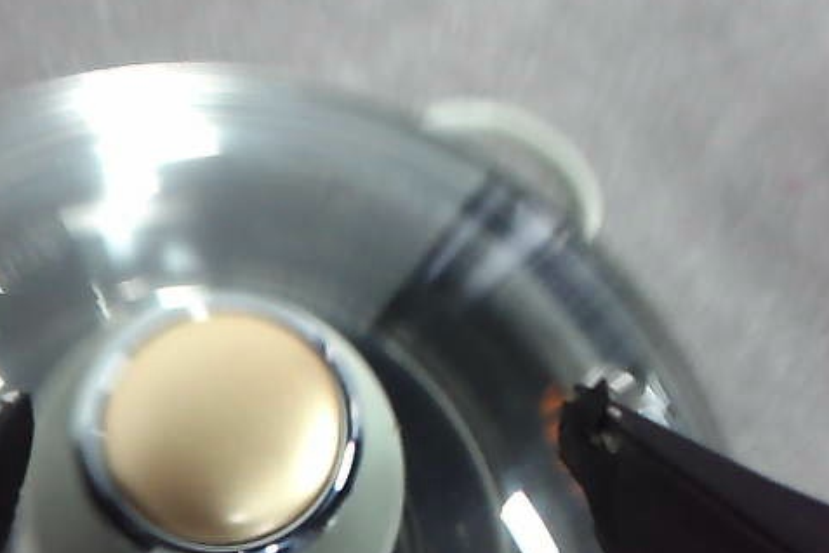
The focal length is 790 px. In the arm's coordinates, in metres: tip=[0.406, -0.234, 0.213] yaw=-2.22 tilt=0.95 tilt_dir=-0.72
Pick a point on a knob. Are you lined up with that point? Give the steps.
Knob: pixel (223, 432)
Going straight down, the gripper lands at: (298, 427)
Gap right in the image ≈ -0.013 m
Gap up in the image ≈ -0.001 m
Image right, in the arm's axes = (cos(yaw), sin(yaw)) = (cos(-2.22), sin(-2.22)) = (-0.605, -0.797)
Image up, in the arm's axes = (-sin(yaw), cos(yaw)) = (0.797, -0.605)
Move = gap right · image right + gap up · image up = -0.013 · (-0.605, -0.797) + (-0.001) · (0.797, -0.605) = (0.007, 0.011) m
Goal = tip + move = (0.406, -0.234) + (0.007, 0.011) = (0.413, -0.223) m
Length of the move = √(0.007² + 0.011²) = 0.013 m
Lined up (within 0.02 m)? 0.013 < 0.02, so yes
